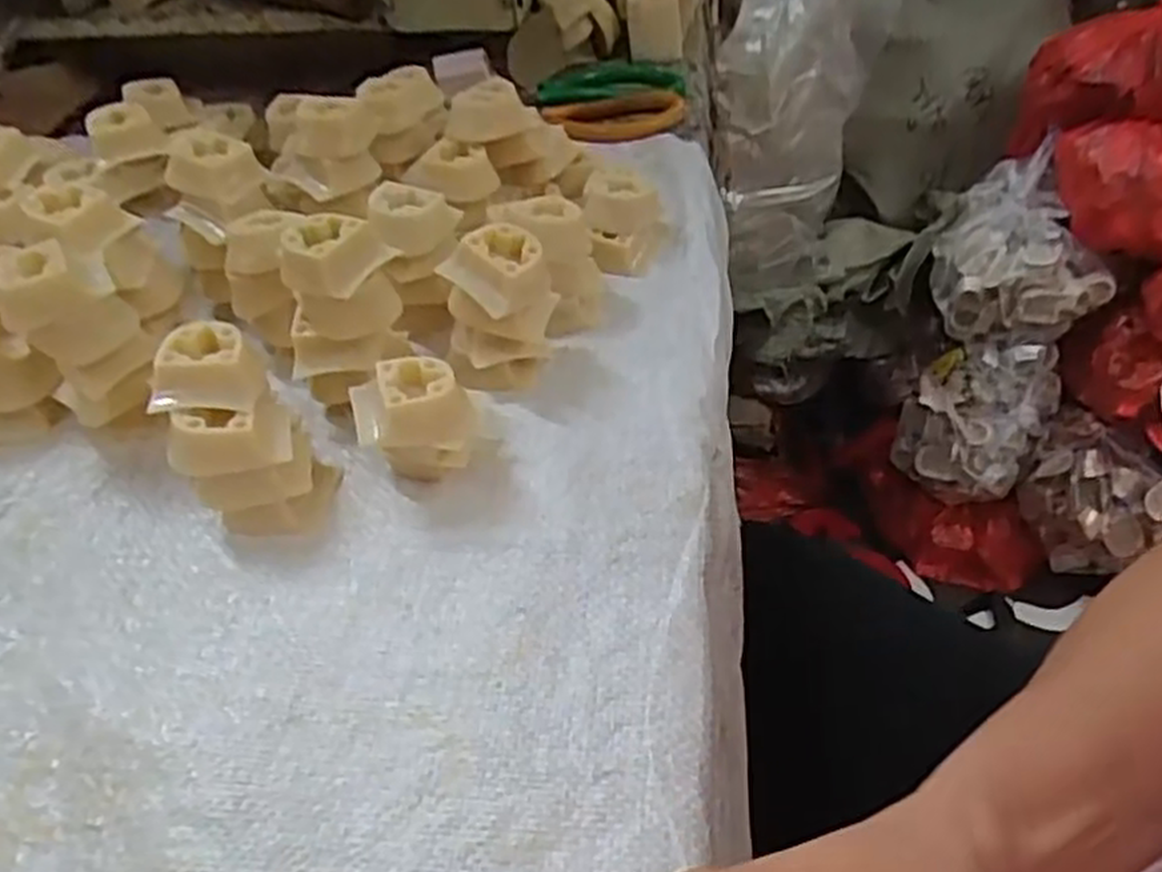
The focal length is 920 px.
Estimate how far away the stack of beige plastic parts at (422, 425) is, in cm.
37.7
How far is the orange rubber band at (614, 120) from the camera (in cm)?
60.4
